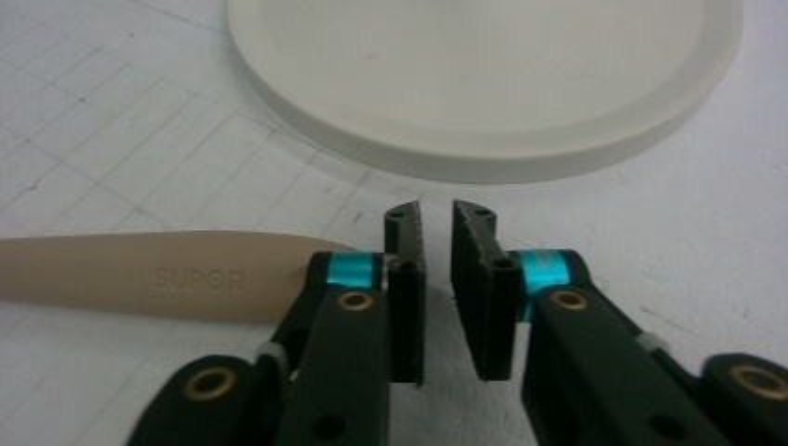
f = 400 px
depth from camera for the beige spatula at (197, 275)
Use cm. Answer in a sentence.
The camera sees the beige spatula at (197, 275) at a depth of 9.9 cm.
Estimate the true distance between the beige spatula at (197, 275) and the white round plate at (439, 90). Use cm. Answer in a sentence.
The distance of the beige spatula at (197, 275) from the white round plate at (439, 90) is about 9.3 cm.
